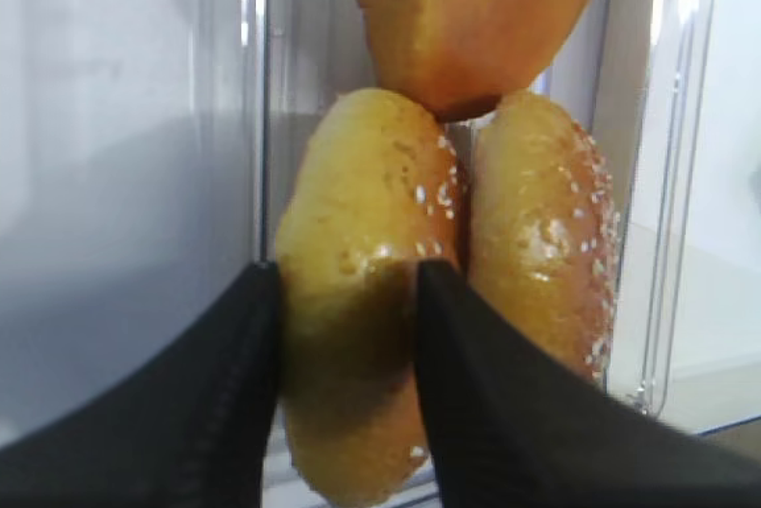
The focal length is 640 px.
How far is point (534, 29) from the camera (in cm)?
17.7
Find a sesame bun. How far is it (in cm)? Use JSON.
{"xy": [372, 210], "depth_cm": 12.1}
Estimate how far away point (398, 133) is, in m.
0.137
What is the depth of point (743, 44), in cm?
26.1
